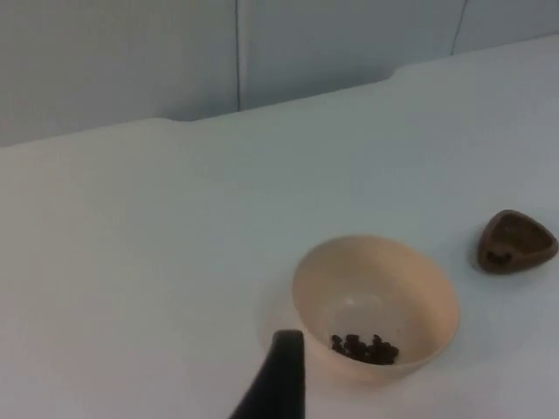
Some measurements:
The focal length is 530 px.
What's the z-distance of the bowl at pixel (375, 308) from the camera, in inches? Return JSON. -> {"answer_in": 21.1}
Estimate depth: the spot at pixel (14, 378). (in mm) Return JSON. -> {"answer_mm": 467}
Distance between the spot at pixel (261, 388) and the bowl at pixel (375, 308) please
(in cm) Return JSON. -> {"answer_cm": 46.0}
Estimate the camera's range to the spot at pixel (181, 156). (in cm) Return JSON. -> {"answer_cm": 70.7}
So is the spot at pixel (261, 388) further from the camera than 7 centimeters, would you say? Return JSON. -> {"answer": true}
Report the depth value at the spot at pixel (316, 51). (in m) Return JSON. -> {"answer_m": 0.813}
